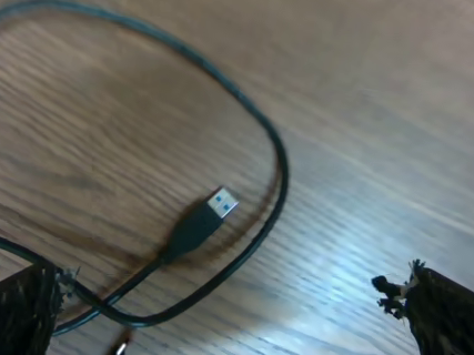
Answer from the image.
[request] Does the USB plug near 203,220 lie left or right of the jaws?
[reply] left
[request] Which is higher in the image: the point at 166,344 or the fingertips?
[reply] the fingertips
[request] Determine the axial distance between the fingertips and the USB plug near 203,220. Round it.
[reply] 9 cm
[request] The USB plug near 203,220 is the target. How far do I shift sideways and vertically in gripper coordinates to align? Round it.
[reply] left 2 cm, down 4 cm
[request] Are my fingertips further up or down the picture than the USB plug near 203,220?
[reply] down
